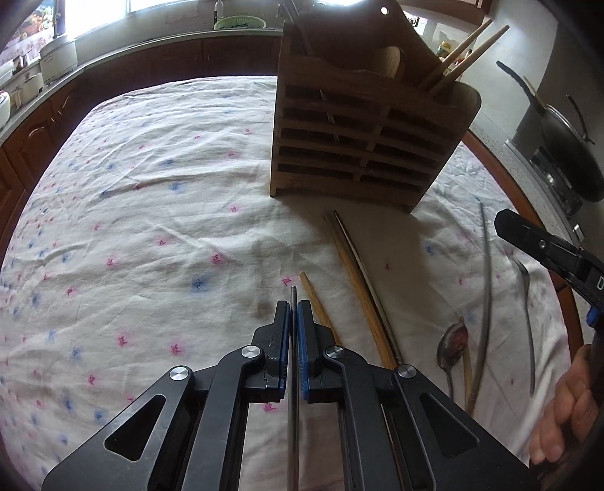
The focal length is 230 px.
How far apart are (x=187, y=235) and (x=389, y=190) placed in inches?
6.71

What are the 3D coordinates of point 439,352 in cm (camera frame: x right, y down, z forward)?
(10.7, 7.4, 12.9)

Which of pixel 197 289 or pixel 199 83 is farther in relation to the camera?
pixel 199 83

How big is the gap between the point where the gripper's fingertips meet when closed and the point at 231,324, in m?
0.04

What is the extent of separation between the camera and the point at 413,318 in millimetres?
148

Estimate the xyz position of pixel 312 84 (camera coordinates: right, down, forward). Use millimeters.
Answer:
(13, -97, 113)

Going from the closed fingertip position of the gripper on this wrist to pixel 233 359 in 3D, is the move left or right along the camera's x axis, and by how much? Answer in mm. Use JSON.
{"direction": "left", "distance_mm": 20}

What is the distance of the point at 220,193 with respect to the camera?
0.19 metres

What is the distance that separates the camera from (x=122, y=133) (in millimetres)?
229

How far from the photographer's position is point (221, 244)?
160mm

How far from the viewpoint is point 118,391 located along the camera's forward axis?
9.3cm

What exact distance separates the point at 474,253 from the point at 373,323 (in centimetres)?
16.0

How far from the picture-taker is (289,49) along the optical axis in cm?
9.4

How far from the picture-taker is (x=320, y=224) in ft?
0.60

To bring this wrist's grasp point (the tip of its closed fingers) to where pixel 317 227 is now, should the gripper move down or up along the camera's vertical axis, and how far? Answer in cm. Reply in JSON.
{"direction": "up", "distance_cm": 5.1}

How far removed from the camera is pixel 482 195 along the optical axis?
264mm

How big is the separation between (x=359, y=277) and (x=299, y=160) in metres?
0.10

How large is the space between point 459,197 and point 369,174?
0.574ft

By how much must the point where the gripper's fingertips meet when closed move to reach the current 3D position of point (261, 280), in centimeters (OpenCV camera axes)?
(-1.9, -1.4, 2.0)

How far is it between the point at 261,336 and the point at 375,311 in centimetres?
8.7

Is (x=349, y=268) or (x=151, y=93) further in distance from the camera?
(x=151, y=93)

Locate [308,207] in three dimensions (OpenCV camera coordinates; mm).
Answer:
(15, -33, 190)

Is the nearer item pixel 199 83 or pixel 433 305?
pixel 433 305

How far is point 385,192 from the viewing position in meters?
0.19

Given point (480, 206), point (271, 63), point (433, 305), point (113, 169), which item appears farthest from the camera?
point (271, 63)

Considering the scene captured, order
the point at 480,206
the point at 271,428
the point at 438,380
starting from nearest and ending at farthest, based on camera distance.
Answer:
the point at 271,428, the point at 438,380, the point at 480,206

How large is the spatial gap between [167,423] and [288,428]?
0.284 ft
